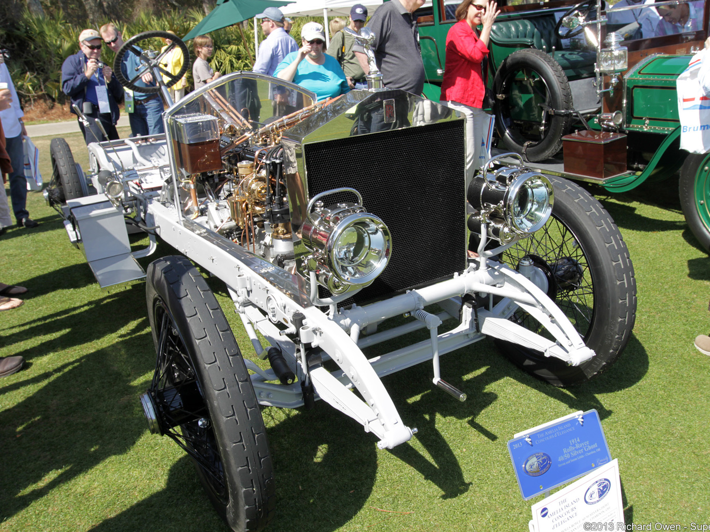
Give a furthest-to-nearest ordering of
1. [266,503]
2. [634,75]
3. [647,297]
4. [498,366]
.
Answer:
[634,75] → [647,297] → [498,366] → [266,503]

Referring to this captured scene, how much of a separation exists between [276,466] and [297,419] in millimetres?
335

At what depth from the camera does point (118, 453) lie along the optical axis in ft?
8.34

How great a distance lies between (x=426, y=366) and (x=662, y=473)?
1.24 m

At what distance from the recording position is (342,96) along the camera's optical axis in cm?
237

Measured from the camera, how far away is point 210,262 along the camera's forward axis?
8.85ft

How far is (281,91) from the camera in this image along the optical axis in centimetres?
344

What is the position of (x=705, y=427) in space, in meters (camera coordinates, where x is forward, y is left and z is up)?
(2.41, -1.57, -0.73)

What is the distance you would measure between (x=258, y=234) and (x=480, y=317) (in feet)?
3.91

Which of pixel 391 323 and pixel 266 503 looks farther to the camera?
pixel 391 323

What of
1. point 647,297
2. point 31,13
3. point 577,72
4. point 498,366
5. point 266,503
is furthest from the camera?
point 31,13

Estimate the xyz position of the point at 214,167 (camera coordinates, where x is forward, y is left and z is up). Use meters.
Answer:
(2.92, 0.77, 0.54)

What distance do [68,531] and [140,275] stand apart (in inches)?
71.2

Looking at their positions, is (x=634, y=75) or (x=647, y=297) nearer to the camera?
(x=647, y=297)

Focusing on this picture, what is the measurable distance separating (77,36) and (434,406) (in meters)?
19.0

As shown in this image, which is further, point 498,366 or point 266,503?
point 498,366

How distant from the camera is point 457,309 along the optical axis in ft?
8.47

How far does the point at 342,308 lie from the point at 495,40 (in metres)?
4.84

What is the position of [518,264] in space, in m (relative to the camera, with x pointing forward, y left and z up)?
(2.55, -0.78, 0.01)

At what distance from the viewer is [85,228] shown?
3.56 m

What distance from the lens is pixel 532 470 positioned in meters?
1.71

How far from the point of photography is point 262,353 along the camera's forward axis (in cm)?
245

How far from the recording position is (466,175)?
2.47m
